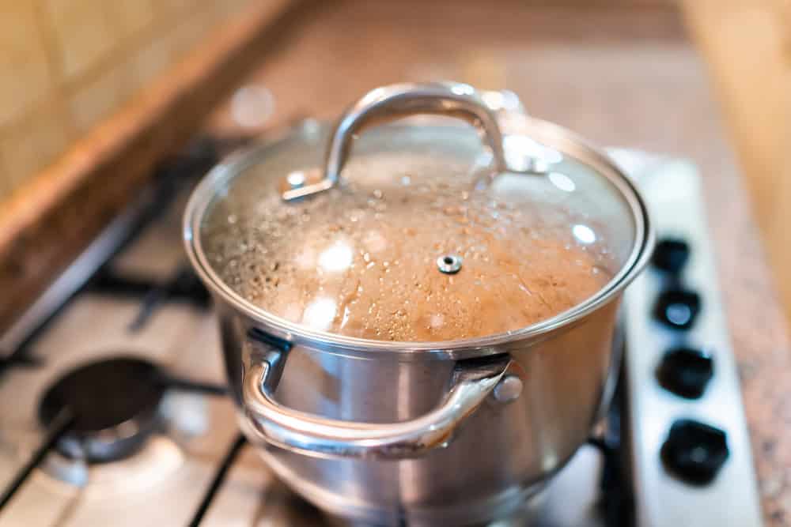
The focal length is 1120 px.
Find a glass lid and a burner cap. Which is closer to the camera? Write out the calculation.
Glass lid: at (418, 223), depth ≈ 51.3 cm
Burner cap: at (105, 408), depth ≈ 58.7 cm
Depths: 51.3 < 58.7
Closer to the camera: glass lid
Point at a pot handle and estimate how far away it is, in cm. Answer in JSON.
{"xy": [365, 434], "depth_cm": 42.1}
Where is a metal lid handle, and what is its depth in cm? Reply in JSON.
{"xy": [405, 107], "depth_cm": 51.1}
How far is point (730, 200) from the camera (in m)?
0.797
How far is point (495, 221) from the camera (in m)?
0.515
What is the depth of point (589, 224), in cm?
52.0
